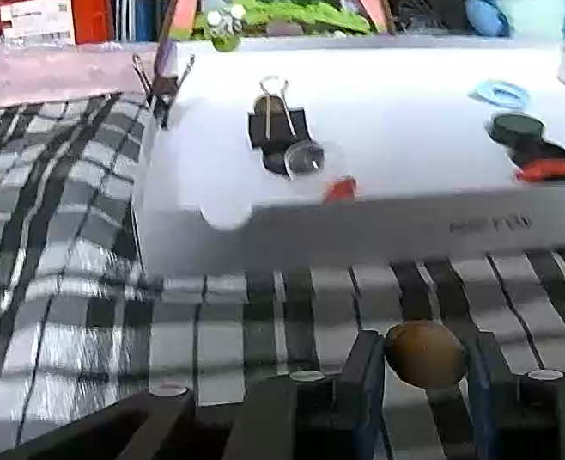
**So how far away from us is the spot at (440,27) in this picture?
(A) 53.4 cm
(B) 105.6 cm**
A

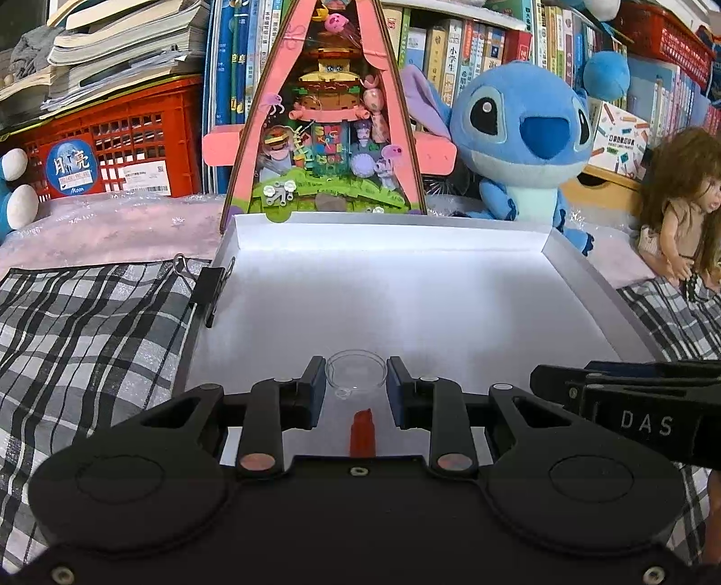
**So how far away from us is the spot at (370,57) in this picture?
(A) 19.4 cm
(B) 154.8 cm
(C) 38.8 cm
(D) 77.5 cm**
A

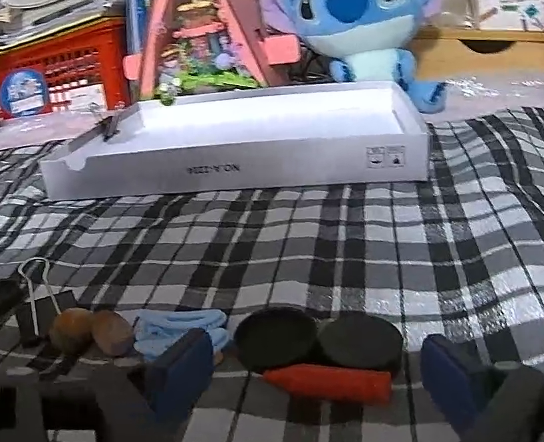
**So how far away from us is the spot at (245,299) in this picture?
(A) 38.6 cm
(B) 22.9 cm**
B

